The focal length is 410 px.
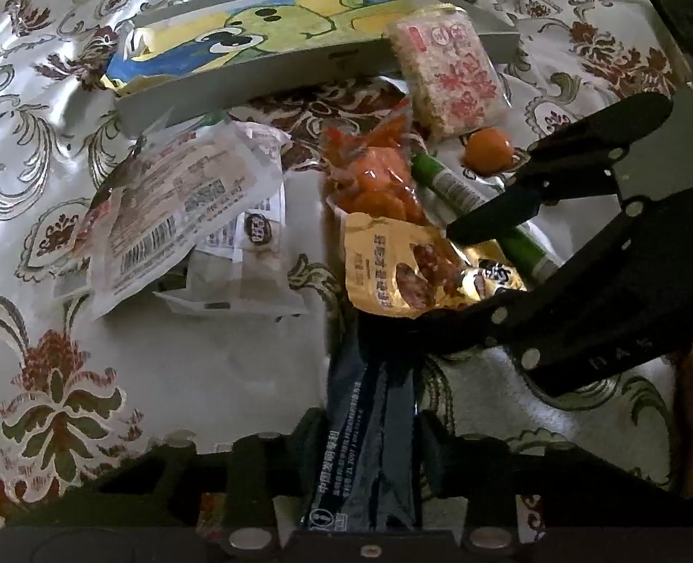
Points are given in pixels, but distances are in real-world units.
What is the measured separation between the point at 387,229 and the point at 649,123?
0.13 meters

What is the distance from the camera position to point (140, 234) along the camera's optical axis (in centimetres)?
17.1

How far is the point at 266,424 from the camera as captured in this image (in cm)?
14.9

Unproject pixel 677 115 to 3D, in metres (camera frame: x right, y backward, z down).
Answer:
(0.130, -0.114, -0.072)

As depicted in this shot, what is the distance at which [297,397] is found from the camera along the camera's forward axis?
0.15m

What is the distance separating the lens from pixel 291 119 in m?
0.28

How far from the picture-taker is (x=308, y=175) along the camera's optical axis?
23.1cm

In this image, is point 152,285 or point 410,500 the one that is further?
point 152,285

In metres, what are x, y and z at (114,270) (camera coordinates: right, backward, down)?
(-0.101, -0.158, -0.007)

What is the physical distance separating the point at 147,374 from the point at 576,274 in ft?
0.53

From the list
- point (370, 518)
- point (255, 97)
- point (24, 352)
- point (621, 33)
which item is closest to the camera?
point (370, 518)

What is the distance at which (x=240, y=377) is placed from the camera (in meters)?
0.16

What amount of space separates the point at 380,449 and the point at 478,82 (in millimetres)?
272

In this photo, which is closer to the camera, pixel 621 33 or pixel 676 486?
pixel 676 486

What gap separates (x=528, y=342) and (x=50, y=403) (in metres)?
0.19

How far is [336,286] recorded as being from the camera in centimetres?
18.1

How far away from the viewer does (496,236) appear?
0.663 feet

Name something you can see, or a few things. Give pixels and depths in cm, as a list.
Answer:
- long dark-blue foil packet [367,426]: 14.2 cm
- patterned satin cloth [38,328]: 15.2 cm
